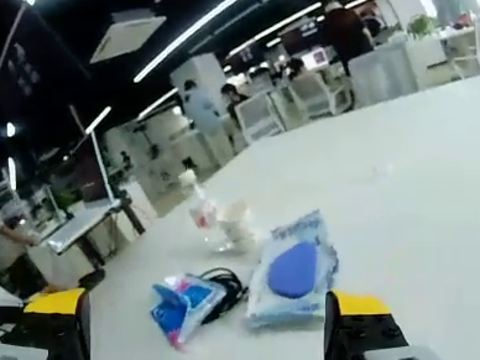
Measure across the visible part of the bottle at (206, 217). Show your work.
True size ≈ 17.9 cm
Endpoints: (184, 172), (223, 250)
Size in pixels = √((223 − 184)² + (250 − 172)²) = 87 px
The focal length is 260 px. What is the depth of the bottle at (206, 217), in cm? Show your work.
Depth = focal length × true size / size in pixels = 260 × 17.9 / 87 = 53.5 cm
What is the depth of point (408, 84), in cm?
113.7
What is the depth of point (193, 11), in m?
3.844
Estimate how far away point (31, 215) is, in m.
3.876
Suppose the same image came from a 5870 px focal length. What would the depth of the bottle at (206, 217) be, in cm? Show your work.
Depth = focal length × true size / size in pixels = 5870 × 17.9 / 87 = 1207.7 cm
